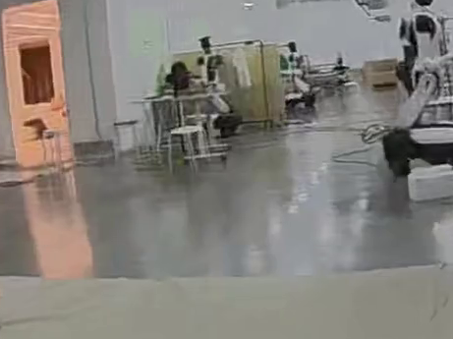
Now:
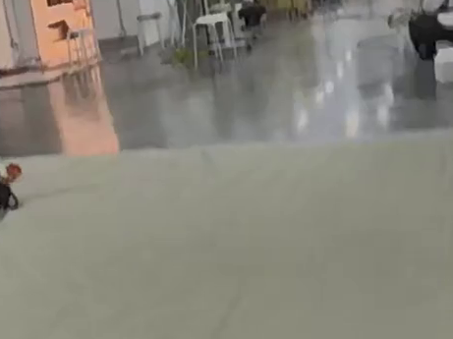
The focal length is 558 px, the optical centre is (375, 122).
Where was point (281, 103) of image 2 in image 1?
[256, 216]
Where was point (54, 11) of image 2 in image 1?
[31, 109]
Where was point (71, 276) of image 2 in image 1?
out of view
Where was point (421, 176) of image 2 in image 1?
[393, 319]
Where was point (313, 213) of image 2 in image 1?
out of view
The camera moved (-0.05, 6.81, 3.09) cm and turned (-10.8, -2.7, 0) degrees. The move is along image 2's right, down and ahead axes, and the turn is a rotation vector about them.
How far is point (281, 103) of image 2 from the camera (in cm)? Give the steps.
Same point in image 1: (256, 216)
Lens distortion: small
With the camera's turn undone = (256, 216) rotated by (10.8, 2.7, 0) degrees = (285, 110)
Shift in y = 110 − 103 = 7 px, too small to triangulate
Depth ≈ 359.7 cm
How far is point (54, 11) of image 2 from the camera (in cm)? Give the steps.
Same point in image 1: (31, 109)
Lens distortion: too large to triangulate
Depth ≈ 693.8 cm
